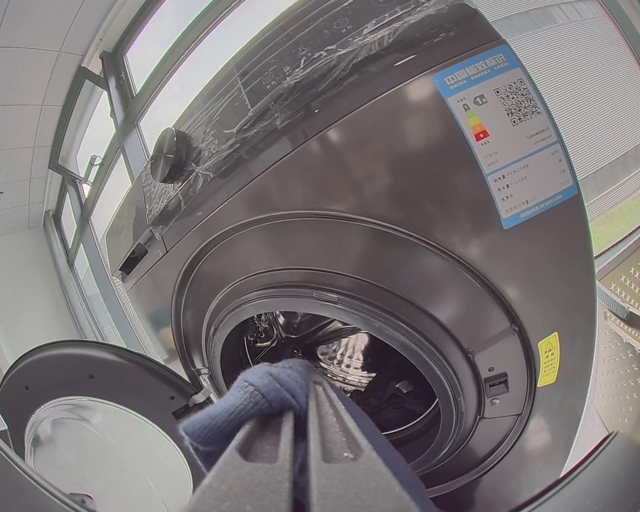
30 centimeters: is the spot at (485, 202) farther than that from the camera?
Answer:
No.
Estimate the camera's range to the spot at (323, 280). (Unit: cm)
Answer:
About 19.7 centimeters.
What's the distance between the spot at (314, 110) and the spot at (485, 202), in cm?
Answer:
About 13.3 centimeters.
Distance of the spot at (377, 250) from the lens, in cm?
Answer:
About 17.0 centimeters.
